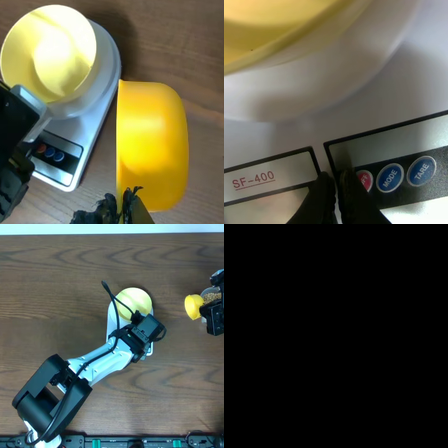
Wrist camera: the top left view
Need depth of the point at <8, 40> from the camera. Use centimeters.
32.8 centimeters

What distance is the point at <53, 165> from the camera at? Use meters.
0.349 meters

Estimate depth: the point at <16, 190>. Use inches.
10.0 inches

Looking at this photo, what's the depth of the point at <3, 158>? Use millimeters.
246 millimeters

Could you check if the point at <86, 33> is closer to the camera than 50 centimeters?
yep

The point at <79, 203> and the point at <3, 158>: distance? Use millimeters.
139 millimeters

